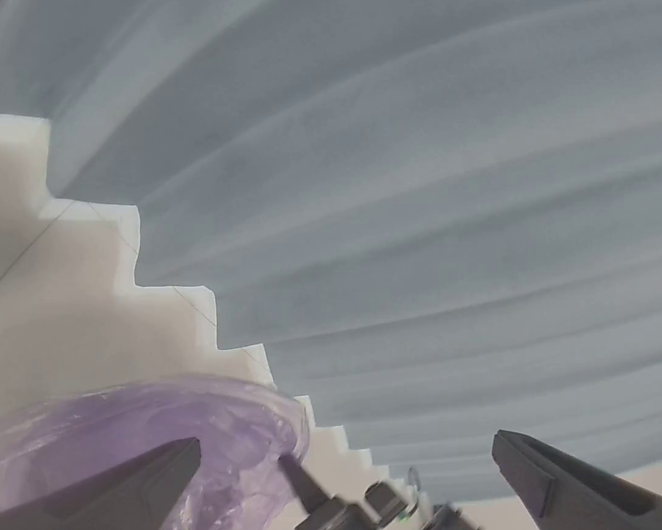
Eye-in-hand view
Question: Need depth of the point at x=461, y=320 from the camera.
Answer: 508 millimetres

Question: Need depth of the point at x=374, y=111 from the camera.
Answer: 319 millimetres

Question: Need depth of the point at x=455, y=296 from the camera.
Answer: 409 millimetres

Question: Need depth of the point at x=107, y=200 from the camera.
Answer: 425 millimetres

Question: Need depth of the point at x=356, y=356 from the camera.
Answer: 605 millimetres

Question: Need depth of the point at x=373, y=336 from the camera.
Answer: 585 millimetres

